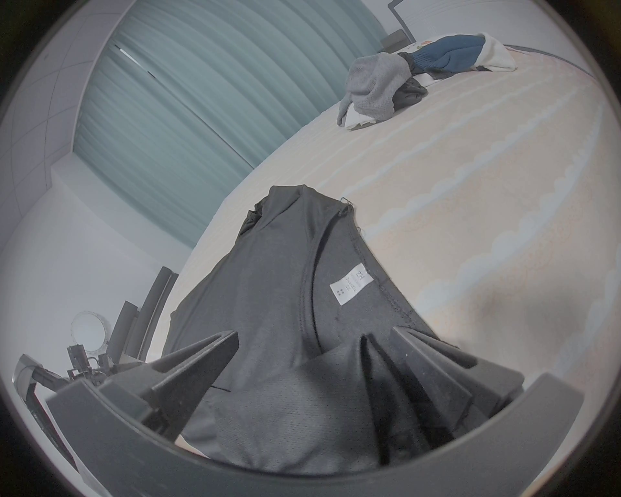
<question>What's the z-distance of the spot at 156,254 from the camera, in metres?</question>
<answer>1.789m</answer>
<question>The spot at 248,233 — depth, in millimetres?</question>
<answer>333mm</answer>
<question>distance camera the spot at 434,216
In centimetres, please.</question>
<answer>11.3cm</answer>
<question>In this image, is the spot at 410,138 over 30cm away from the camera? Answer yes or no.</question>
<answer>no</answer>
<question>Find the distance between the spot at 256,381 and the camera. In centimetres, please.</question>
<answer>11.8cm</answer>
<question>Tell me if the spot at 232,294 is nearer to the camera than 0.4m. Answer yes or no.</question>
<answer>yes</answer>
